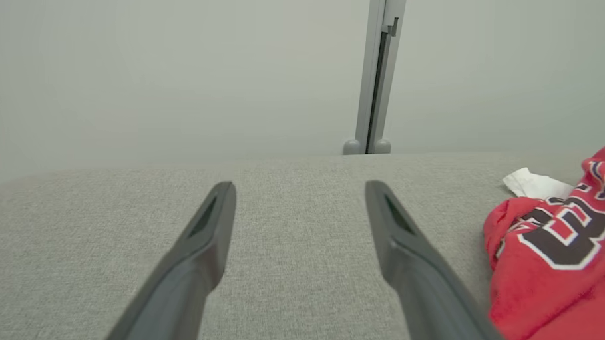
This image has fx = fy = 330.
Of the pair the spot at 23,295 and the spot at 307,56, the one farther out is the spot at 307,56.
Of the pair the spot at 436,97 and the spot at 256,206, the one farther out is the spot at 436,97.
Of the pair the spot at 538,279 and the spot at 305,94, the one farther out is the spot at 305,94.
